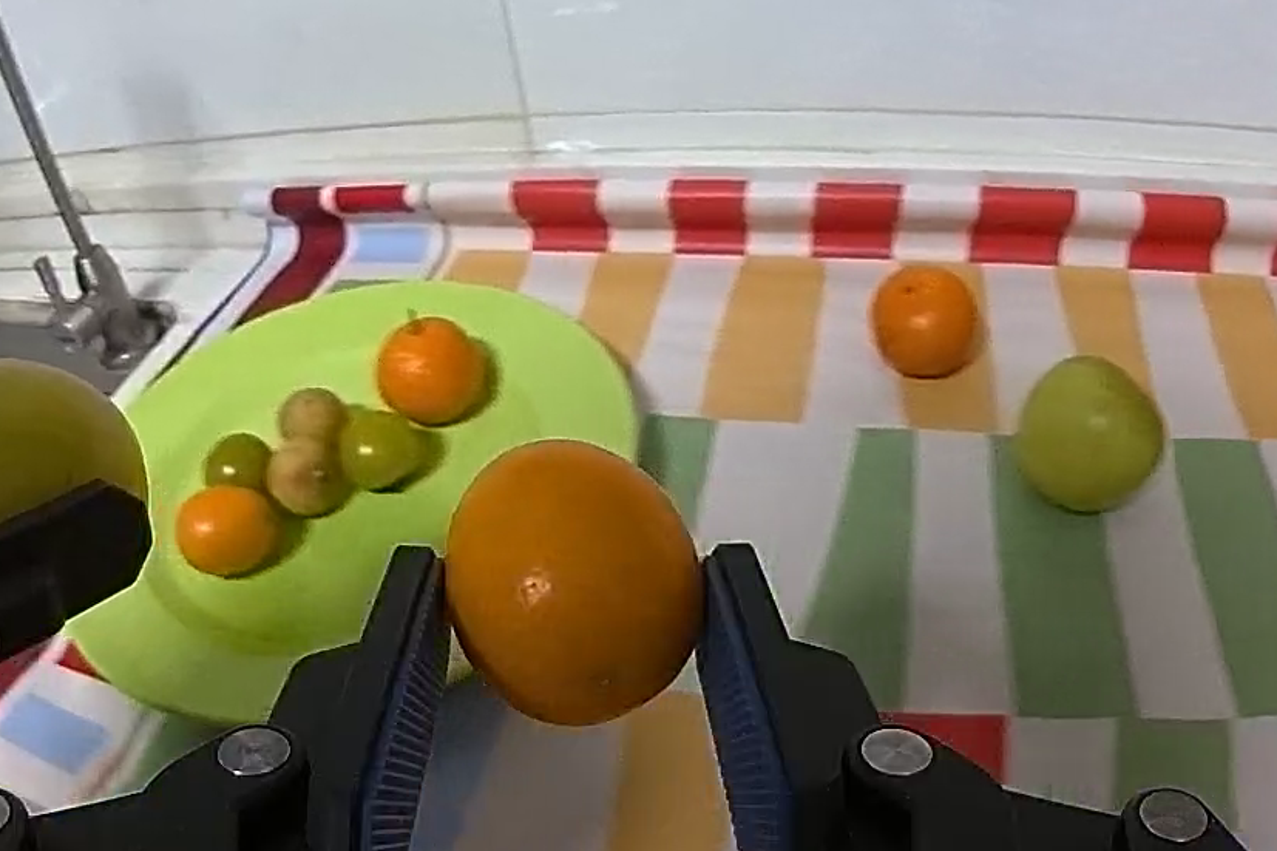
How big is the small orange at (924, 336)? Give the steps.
Physical span: about 4.2 cm
Opposite edges: (924, 264), (924, 377)
Apparent span = 377 - 264 = 113 px
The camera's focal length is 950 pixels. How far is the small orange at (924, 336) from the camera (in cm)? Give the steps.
Distance = focal length * physical span / apparent span = 950 * 4.2 / 113 = 35.3 cm
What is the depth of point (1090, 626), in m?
0.24
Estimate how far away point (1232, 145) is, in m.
0.34
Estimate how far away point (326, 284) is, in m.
0.47
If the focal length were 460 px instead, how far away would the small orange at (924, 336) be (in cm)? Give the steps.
Distance = focal length * physical span / apparent span = 460 * 4.2 / 113 = 17.1 cm
